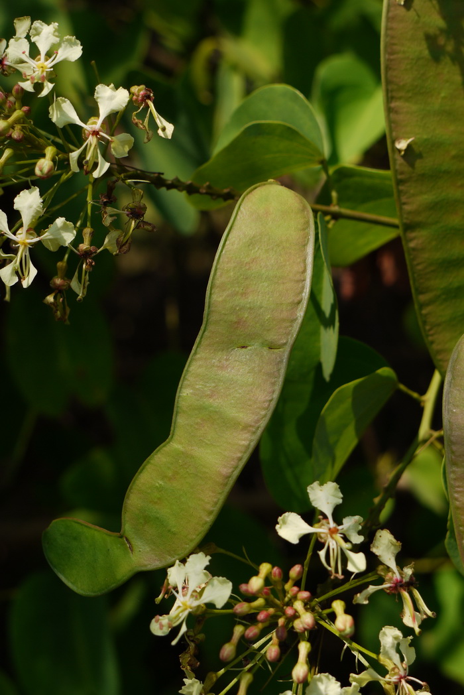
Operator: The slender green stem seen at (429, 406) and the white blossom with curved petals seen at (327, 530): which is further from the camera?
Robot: The slender green stem is farther.
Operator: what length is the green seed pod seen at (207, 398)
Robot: That's around 11.6 centimeters.
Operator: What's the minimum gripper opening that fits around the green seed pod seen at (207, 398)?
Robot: Looks like 2.5 centimeters.
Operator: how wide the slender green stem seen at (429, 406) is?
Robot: About 0.3 centimeters across.
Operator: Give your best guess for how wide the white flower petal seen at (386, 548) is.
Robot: That'd be about 0.8 centimeters.
